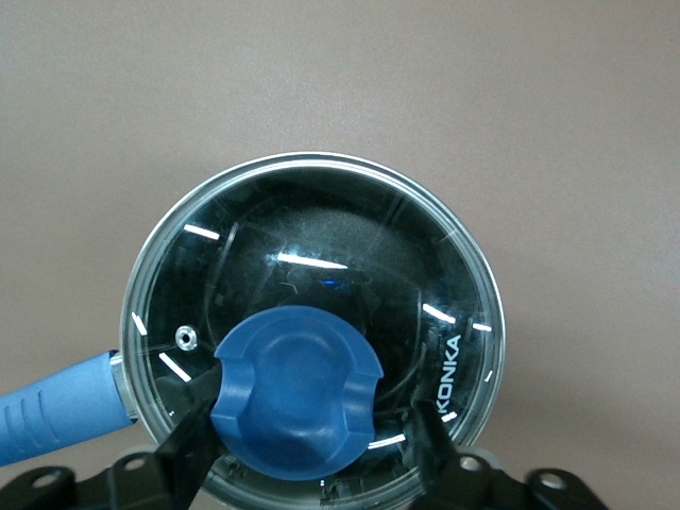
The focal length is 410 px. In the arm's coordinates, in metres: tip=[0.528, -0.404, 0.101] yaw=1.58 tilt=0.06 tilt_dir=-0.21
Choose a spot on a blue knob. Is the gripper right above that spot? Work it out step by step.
Blue knob: at (301, 372)
Going straight down, the gripper lands at: (317, 415)
Gap right in the image ~ -0.003 m
Gap up in the image ~ 0.028 m
Image right, in the arm's axes = (cos(yaw), sin(yaw)) = (cos(1.58), sin(1.58)) = (-0.009, 1.000)
Image up, in the arm's axes = (-sin(yaw), cos(yaw)) = (-1.000, -0.009)
Move = gap right * image right + gap up * image up = -0.003 * (-0.009, 1.000) + 0.028 * (-1.000, -0.009) = (-0.028, -0.003) m
Target = tip + move = (0.528, -0.404) + (-0.028, -0.003) = (0.500, -0.407) m
Length of the move = sqrt((-0.028)**2 + (-0.003)**2) = 0.028 m
Lined up (within 0.02 m)? 0.028 >= 0.02, so no
